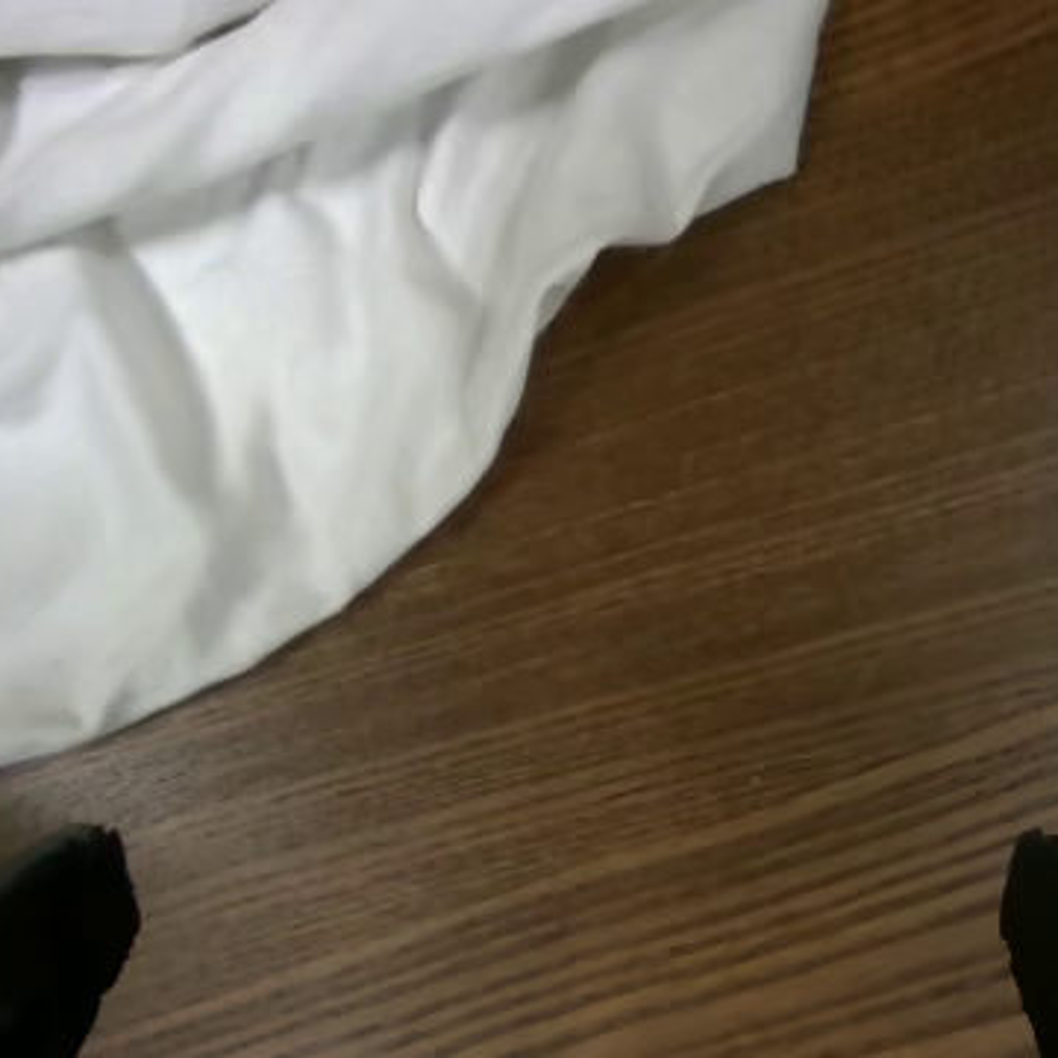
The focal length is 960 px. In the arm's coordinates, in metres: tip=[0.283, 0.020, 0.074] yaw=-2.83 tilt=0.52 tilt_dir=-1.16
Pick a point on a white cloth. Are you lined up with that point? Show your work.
White cloth: at (110, 265)
Where the gripper would land: (595, 749)
Gap right in the image ≈ -0.102 m
Gap up in the image ≈ 0.098 m
Image right, in the arm's axes = (cos(yaw), sin(yaw)) = (cos(-2.83), sin(-2.83)) = (-0.952, -0.307)
Image up, in the arm's axes = (-sin(yaw), cos(yaw)) = (0.307, -0.952)
Move = gap right × image right + gap up × image up = -0.102 × (-0.952, -0.307) + 0.098 × (0.307, -0.952) = (0.127, -0.062) m
New position = tip + move = (0.283, 0.020) + (0.127, -0.062) = (0.410, -0.042) m
Length of the move = √(0.127² + (-0.062)²) = 0.141 m
Lined up (within 0.02 m)? 0.141 ≥ 0.02, so no
